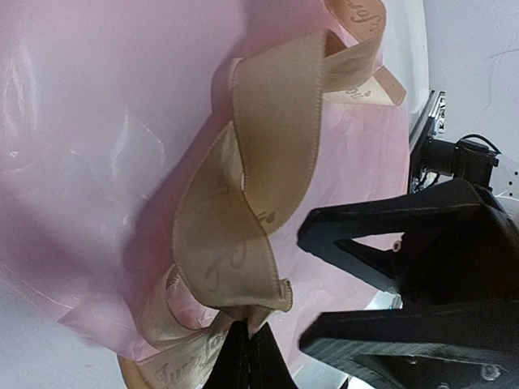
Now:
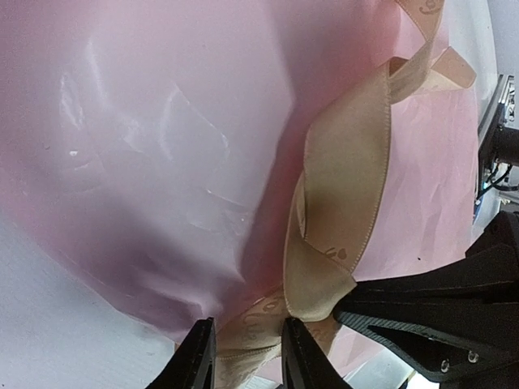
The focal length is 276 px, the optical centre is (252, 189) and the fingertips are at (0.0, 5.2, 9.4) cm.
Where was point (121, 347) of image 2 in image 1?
[59, 360]
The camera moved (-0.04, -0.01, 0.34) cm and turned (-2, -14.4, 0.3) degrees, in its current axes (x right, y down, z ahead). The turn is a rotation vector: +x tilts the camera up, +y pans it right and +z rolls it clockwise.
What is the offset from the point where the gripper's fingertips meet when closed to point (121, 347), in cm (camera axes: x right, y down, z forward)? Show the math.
Same point in image 1: (59, 360)
Lens distortion: too large to triangulate
Depth by eye: about 11.6 cm
Right of the camera: about -6.8 cm
Down from the camera: about 8.2 cm
Offset = (right, down, depth) - fingertips = (-6.8, 8.2, 11.6) - (0.0, 5.2, 9.4) = (-6.8, 3.0, 2.2) cm
Between the fingers? no
